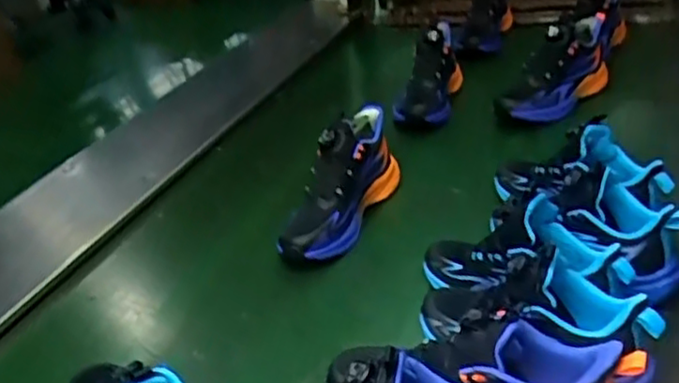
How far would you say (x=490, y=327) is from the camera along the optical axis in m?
0.572

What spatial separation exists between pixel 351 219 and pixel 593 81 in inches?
24.19

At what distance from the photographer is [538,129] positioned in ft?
3.908

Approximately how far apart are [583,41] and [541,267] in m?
0.852

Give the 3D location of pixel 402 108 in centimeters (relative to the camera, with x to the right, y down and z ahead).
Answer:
(11.8, -15.4, 128.0)

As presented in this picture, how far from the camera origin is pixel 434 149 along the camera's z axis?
1.254m

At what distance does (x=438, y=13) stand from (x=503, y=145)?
0.974 m

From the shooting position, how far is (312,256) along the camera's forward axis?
2.867 ft

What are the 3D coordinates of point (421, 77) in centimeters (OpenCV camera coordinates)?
(15.3, -21.3, 128.4)

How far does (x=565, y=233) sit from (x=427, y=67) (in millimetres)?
645

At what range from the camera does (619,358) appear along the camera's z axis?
0.530 metres

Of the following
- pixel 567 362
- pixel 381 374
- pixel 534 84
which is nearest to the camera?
pixel 381 374

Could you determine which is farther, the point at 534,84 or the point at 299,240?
the point at 534,84

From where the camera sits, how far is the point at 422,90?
127.9 centimetres

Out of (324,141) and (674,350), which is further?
(324,141)

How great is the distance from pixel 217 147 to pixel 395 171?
0.402 m

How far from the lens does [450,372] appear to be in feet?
1.876

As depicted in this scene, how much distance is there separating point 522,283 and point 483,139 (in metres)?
0.643

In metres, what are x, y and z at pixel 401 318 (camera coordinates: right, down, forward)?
(0.073, 0.150, 0.810)

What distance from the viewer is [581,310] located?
654mm

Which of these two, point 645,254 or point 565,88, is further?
point 565,88

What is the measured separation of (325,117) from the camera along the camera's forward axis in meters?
1.406

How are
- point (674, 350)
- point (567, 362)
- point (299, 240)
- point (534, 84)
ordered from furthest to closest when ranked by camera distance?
point (534, 84)
point (299, 240)
point (674, 350)
point (567, 362)
